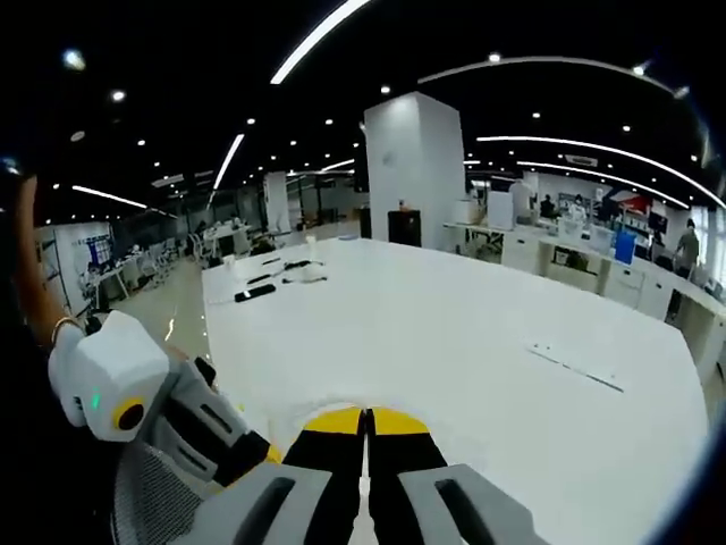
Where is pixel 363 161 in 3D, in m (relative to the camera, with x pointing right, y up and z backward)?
(-0.007, 1.940, -3.288)

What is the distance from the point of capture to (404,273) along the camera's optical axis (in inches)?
38.19

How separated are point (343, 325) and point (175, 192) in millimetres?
6599

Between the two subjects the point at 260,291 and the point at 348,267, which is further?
the point at 348,267

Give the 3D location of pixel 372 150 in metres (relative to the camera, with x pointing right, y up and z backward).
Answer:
(0.113, 1.815, -2.762)

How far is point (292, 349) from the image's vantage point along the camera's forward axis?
0.523 metres

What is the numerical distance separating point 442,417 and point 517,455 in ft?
0.466

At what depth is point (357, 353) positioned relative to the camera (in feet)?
1.644

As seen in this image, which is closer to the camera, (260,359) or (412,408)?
(412,408)

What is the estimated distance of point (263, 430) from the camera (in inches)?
12.12

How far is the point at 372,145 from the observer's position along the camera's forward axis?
2739mm

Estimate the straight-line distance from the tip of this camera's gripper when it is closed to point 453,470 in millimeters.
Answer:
81

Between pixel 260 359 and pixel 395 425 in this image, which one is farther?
pixel 260 359

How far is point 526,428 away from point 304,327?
1.810 feet

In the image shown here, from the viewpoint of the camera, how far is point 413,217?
2.457 m

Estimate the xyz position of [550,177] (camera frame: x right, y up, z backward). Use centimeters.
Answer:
(422.1, 252.3, -374.5)

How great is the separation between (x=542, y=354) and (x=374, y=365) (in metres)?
0.386

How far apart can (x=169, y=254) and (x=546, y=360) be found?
6.428 meters

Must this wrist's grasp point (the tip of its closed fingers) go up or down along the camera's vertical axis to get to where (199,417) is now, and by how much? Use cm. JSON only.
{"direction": "down", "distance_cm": 3.3}

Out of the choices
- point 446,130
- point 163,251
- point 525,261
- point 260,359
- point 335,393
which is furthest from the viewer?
point 163,251

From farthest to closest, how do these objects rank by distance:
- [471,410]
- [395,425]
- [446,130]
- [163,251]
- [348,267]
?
[163,251] > [446,130] > [348,267] > [471,410] > [395,425]

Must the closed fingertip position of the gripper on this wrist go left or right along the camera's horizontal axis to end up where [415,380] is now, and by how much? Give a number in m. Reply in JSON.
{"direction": "right", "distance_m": 0.084}

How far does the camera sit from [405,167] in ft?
7.988

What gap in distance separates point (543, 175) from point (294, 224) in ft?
19.763

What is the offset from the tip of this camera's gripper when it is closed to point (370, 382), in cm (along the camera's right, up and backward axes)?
(0.0, -11.6, -29.1)

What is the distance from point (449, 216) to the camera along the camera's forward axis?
2.604 m

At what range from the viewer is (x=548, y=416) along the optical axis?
0.272 meters
